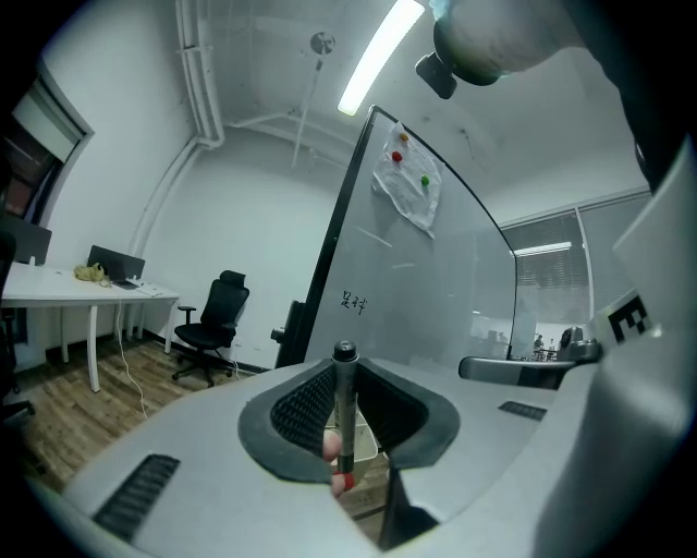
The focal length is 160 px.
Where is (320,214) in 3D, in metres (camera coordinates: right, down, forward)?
(-0.376, -0.934, 2.248)

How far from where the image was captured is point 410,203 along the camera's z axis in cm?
34.8

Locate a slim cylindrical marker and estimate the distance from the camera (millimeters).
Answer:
[345, 383], 98 millimeters

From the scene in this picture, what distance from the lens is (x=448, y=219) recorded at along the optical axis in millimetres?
415

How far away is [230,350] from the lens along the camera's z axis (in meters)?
1.723

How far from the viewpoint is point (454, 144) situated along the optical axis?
5.215ft

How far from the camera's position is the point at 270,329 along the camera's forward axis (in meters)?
1.940

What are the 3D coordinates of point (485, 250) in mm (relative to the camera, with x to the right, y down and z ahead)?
(543, -115, 531)

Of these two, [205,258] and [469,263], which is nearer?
[469,263]

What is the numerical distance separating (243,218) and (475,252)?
2.327 meters

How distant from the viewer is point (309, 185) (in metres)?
2.193

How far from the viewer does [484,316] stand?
0.507 m

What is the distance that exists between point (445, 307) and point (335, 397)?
1.295 ft

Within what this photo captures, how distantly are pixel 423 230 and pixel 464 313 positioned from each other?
292 mm

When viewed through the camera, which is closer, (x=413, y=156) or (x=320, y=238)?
(x=413, y=156)

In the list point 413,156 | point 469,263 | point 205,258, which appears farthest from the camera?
point 205,258

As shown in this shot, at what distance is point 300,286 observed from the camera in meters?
2.108

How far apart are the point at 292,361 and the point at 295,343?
0.091 feet
